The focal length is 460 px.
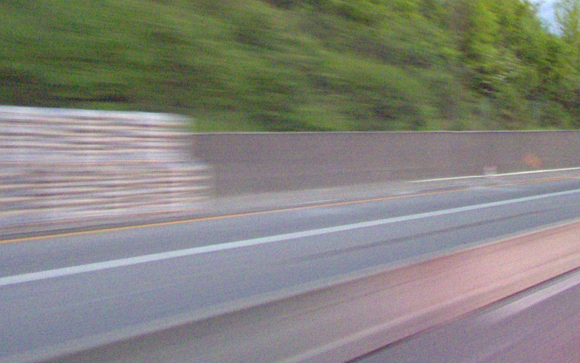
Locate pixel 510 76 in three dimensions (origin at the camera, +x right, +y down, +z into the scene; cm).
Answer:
(1230, -557, 2442)

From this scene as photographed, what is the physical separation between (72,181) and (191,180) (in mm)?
2815

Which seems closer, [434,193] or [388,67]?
[434,193]

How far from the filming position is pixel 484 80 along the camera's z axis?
2279 centimetres

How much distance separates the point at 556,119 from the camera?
949 inches

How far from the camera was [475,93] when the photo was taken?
75.5 feet

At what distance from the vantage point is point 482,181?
14789 millimetres

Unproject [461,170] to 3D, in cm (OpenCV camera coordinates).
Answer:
(598, -36, 1572)

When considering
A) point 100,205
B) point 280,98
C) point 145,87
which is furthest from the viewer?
point 280,98

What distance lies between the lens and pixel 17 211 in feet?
26.3

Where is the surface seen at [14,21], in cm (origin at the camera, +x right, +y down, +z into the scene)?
(-567, -319, 992)

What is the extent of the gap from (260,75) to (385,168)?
14.7ft

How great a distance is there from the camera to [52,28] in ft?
32.7

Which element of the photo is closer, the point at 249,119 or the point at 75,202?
the point at 75,202

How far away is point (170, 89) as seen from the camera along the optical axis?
11715 millimetres

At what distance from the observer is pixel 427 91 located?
18.1 metres

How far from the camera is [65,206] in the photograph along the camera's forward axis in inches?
302

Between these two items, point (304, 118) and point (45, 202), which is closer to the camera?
point (45, 202)

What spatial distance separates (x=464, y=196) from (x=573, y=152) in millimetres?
13754

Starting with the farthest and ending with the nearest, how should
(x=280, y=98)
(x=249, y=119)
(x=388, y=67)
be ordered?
(x=388, y=67)
(x=280, y=98)
(x=249, y=119)

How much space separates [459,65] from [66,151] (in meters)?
17.7

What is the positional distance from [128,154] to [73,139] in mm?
924

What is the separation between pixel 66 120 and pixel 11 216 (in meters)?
1.96
